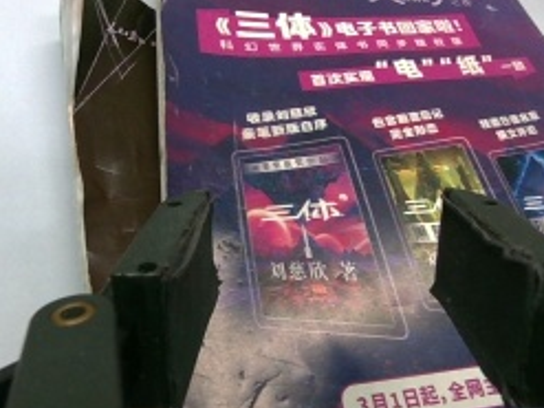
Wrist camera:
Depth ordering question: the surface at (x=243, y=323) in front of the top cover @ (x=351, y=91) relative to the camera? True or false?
True
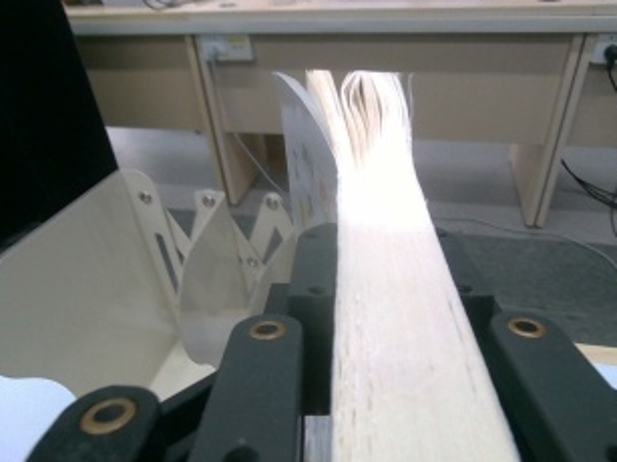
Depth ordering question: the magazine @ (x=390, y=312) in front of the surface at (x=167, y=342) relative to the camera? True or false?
True
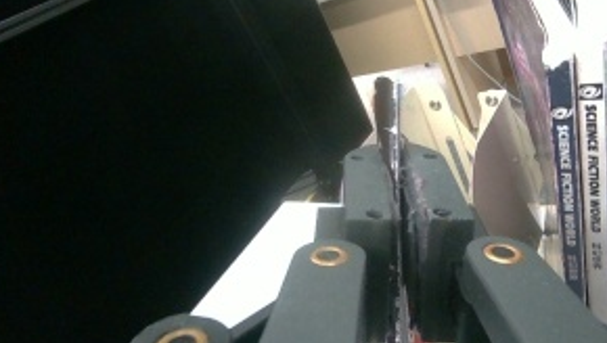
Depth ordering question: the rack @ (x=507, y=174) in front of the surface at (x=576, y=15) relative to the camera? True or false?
False
